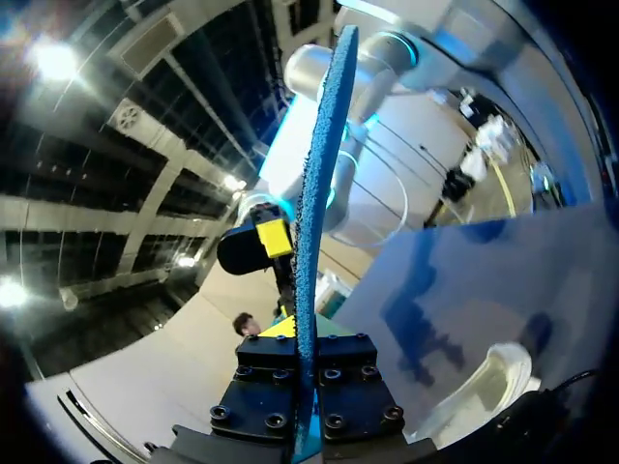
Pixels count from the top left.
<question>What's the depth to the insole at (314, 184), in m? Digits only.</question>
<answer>0.06</answer>
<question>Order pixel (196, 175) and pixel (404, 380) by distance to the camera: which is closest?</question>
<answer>pixel (404, 380)</answer>
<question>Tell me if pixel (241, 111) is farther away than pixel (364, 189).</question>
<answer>Yep.</answer>
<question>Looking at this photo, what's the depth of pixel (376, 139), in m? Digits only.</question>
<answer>2.05</answer>
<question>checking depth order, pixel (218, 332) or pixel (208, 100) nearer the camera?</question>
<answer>pixel (218, 332)</answer>
